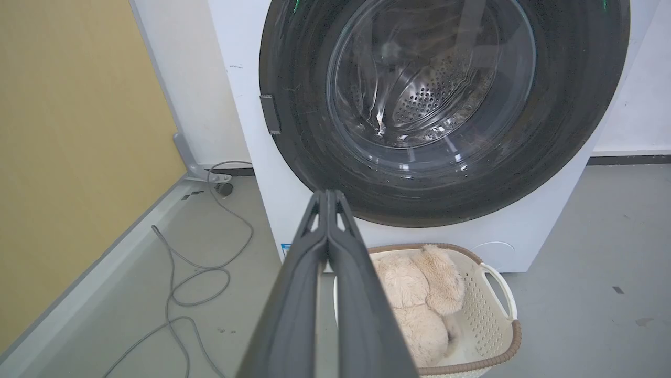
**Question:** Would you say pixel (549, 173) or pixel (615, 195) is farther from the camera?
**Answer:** pixel (615, 195)

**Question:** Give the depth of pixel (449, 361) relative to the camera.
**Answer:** around 45.9 cm

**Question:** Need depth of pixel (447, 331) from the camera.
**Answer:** around 49.8 cm

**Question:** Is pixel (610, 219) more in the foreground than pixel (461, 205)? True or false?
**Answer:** false

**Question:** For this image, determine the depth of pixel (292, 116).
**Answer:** around 40.3 cm

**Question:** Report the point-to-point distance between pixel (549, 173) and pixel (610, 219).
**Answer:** around 63.9 cm

